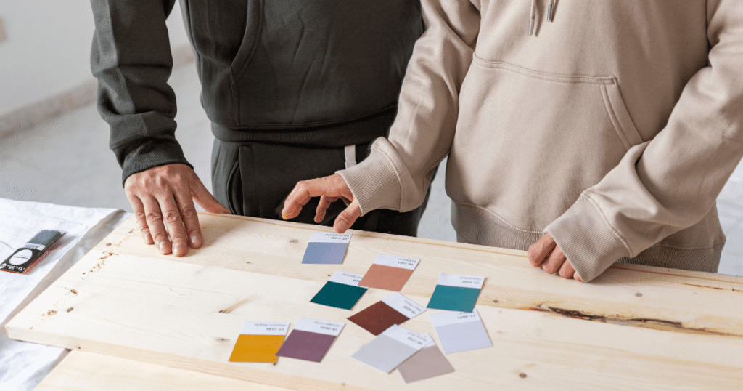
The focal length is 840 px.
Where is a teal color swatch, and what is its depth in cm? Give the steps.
Location: (339, 295)
Edge pixels: (310, 300), (363, 293)
Apparent size = sqrt((363 - 310)^2 + (300 - 293)^2) = 53 px
Real size ≈ 6.5 cm
Distance = focal length * real size / apparent size = 840 * 6.5 / 53 = 103.0 cm
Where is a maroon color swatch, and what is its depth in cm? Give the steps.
Location: (306, 346)
Edge pixels: (278, 349), (332, 343)
Apparent size = sqrt((332 - 278)^2 + (349 - 343)^2) = 54 px
Real size ≈ 6.0 cm
Distance = focal length * real size / apparent size = 840 * 6.0 / 54 = 93.3 cm
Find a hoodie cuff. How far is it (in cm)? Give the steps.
Location: (587, 239)
Edge pixels: (567, 210), (607, 268)
Apparent size = sqrt((607 - 567)^2 + (268 - 210)^2) = 70 px
Real size ≈ 8.6 cm
Distance = focal length * real size / apparent size = 840 * 8.6 / 70 = 103.2 cm
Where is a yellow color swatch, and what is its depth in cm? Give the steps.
Location: (257, 349)
Edge pixels: (233, 352), (283, 342)
Apparent size = sqrt((283 - 233)^2 + (352 - 342)^2) = 51 px
Real size ≈ 5.7 cm
Distance = focal length * real size / apparent size = 840 * 5.7 / 51 = 93.9 cm
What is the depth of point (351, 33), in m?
1.271
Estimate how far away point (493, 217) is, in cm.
120.1
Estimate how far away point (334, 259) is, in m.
1.093
